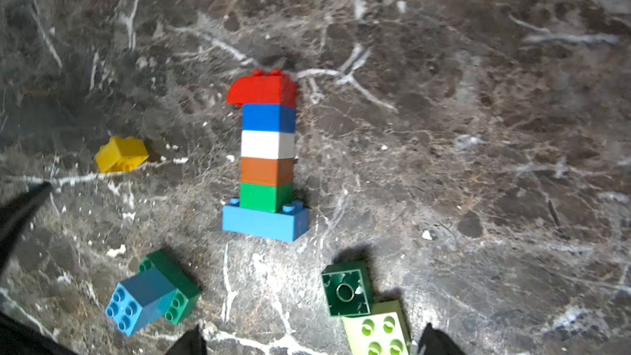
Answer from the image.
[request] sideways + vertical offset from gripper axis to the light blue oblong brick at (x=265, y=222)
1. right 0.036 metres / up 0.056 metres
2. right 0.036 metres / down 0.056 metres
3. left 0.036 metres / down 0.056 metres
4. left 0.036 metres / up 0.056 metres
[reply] 3
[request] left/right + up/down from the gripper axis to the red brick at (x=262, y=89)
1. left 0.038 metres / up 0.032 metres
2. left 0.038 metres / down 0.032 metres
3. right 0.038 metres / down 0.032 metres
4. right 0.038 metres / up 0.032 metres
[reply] 1
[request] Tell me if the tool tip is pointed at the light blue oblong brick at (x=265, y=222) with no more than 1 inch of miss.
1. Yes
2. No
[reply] 2
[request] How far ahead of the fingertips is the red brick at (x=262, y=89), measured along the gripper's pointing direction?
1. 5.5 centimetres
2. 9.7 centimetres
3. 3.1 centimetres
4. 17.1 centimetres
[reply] 4
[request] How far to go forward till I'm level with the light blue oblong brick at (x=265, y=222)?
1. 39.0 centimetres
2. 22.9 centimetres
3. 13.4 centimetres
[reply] 3
